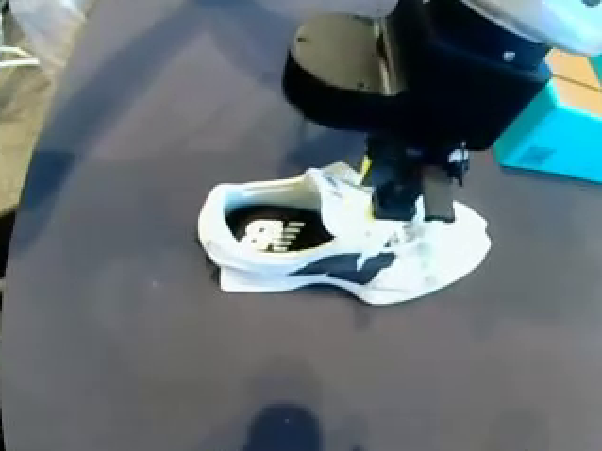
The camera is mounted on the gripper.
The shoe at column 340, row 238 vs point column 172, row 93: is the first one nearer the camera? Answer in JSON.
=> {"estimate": true}
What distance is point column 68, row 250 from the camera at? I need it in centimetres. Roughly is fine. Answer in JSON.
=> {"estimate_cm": 42}
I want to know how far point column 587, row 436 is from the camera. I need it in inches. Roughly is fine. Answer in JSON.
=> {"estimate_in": 13}
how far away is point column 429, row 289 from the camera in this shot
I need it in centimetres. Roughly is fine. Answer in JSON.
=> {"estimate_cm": 38}
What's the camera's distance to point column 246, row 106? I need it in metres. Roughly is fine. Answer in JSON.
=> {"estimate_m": 0.50}
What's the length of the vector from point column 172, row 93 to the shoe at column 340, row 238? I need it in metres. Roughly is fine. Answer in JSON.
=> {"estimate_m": 0.34}
